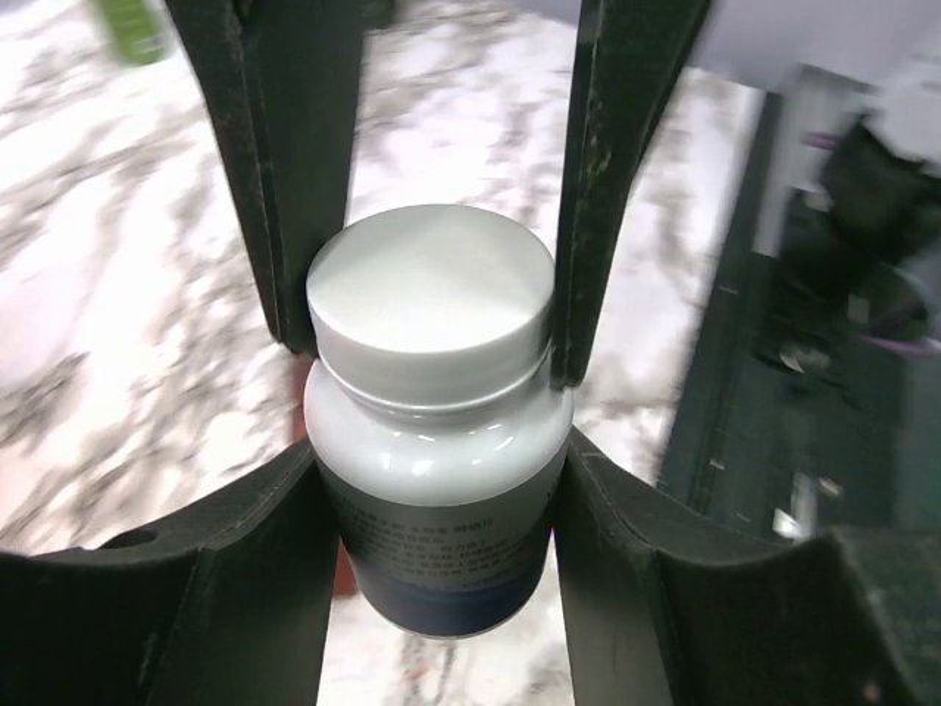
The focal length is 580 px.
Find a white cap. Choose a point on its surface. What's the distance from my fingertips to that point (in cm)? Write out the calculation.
Where the fingertips would meet: pixel (449, 432), depth ≈ 14.9 cm
White cap: pixel (431, 303), depth ≈ 8.3 cm
Forward = object depth - fingertip depth = 8.3 - 14.9 = -6.6 cm
Right of the fingertips ≈ 0.0 cm
Down from the fingertips ≈ -2.7 cm
Total distance = √(forward² + right² + down²) = √((-6.6)² + 0.0² + (-2.7)²) = 7.1 cm
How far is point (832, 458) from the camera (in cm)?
39.6
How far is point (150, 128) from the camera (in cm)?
49.2
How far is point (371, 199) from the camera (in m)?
0.476
